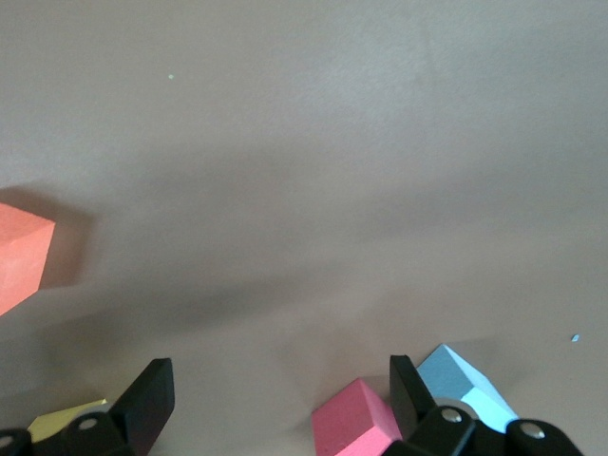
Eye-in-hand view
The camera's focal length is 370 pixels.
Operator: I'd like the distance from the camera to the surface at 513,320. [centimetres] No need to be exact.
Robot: I'd estimate 33 cm.
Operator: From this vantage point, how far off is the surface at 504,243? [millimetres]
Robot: 308 mm or so.
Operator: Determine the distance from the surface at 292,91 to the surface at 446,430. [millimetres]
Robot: Looks like 234 mm.
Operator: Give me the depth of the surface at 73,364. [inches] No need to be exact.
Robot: That's 12 in.
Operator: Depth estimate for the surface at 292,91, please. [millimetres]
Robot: Approximately 266 mm.
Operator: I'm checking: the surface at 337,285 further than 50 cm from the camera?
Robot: No
